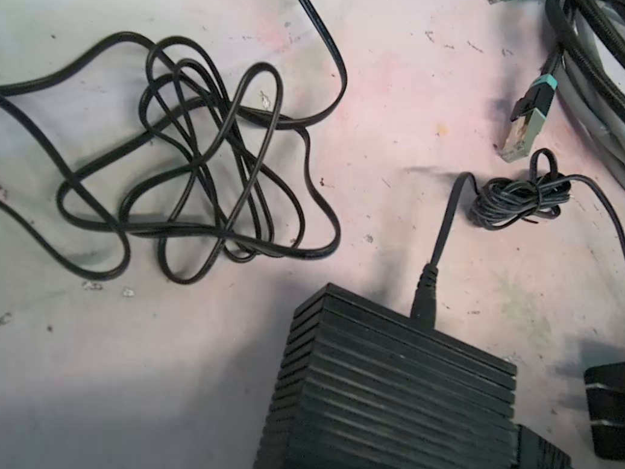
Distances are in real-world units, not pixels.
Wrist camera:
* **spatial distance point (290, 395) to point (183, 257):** 2 inches
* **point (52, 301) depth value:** 4 inches
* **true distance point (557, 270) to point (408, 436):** 5 inches
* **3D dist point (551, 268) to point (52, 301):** 8 inches
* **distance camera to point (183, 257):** 5 inches
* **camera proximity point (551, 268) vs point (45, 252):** point (45, 252)
